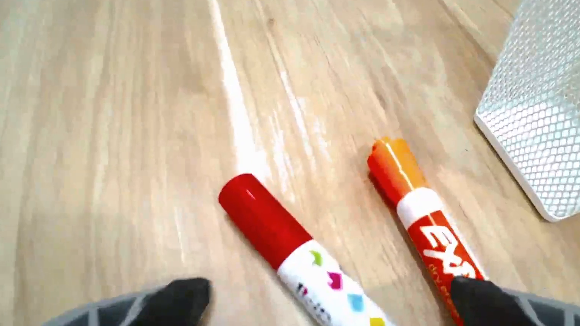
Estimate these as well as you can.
Is the red cap at x=263, y=221 more than 0.03 m wide, edge to edge? True or false? -> false
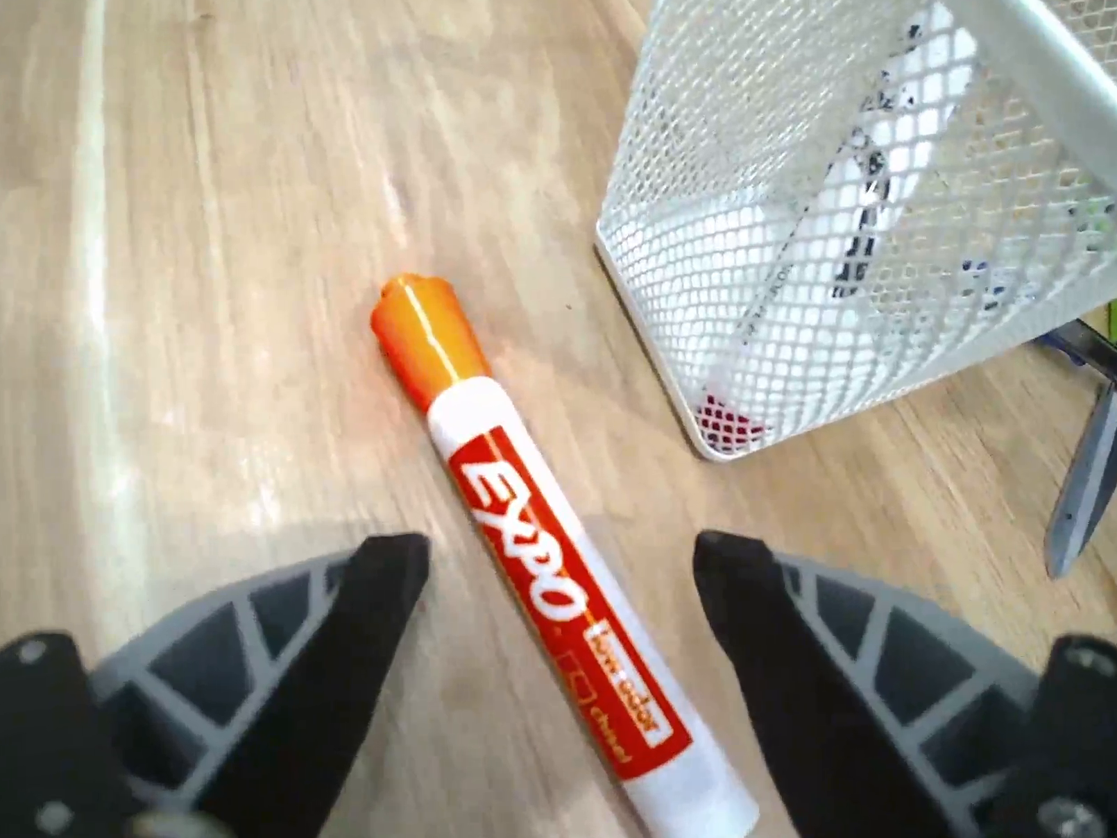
Is the orange cap more than 0.03 m wide, edge to edge? True or false? -> false
